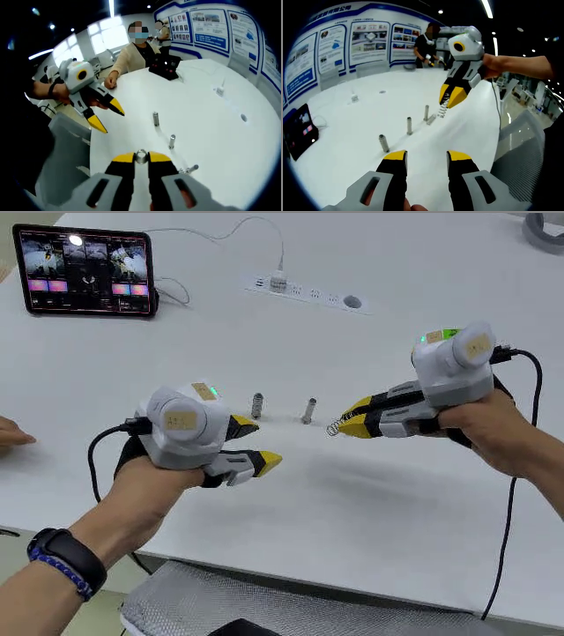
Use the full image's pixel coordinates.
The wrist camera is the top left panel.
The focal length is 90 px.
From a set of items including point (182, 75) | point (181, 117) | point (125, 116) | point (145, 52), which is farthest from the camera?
point (145, 52)

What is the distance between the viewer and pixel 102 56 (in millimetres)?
3493

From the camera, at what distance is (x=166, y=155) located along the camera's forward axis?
211mm

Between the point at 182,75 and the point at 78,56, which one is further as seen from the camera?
the point at 78,56

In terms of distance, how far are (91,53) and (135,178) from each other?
4.679 meters

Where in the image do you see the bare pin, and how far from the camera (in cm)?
(171, 141), 19.1 cm

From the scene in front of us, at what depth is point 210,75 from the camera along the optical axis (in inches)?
18.28

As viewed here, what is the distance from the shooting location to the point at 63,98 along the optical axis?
0.193m

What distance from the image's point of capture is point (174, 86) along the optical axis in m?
0.429

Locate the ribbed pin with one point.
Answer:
[156,119]

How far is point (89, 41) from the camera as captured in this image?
2805mm

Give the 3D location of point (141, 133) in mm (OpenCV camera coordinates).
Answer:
(-1, 76, 275)

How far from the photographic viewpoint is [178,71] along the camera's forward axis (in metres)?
0.541

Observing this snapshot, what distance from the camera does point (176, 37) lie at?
93.81 inches

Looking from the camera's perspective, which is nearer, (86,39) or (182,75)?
(182,75)

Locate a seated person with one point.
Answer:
[131,57]

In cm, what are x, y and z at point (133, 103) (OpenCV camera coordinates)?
(-3.7, -2.3, 39.0)

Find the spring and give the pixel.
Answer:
(141, 156)

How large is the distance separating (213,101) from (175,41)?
3447 millimetres

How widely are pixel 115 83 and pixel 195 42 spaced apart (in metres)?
2.701

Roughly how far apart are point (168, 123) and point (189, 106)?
0.370ft
